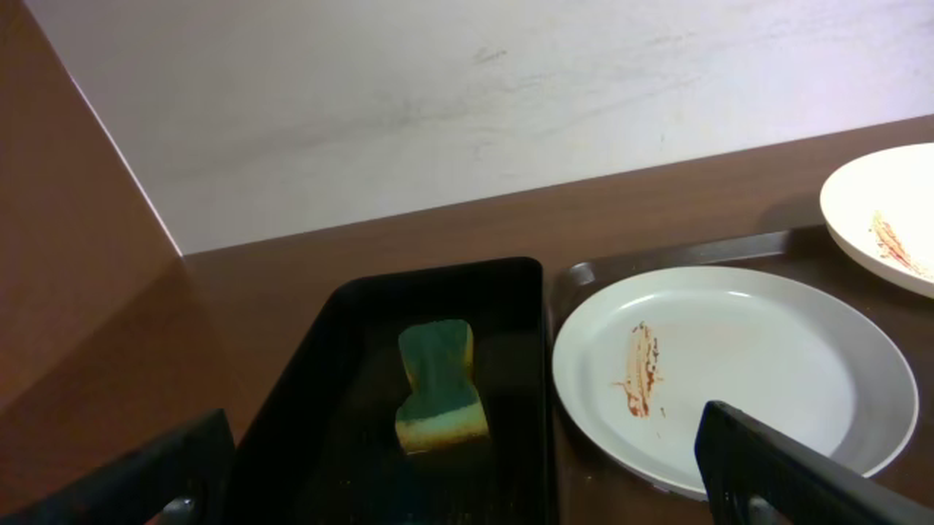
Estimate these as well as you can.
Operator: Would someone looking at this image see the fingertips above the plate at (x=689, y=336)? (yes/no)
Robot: No.
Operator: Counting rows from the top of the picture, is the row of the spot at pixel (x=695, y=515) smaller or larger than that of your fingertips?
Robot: The row number is larger for the spot at pixel (x=695, y=515).
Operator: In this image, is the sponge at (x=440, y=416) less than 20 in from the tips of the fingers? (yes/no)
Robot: Yes.
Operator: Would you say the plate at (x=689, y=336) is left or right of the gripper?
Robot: Right, judging by the image.
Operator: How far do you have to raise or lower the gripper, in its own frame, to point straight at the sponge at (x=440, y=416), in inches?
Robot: Move 5.6 in down.
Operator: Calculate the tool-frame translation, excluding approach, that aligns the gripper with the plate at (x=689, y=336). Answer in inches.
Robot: Go 6.1 in right and 4.7 in down.
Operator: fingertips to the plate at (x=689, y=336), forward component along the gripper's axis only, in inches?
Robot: 8.1 in from the fingertips.
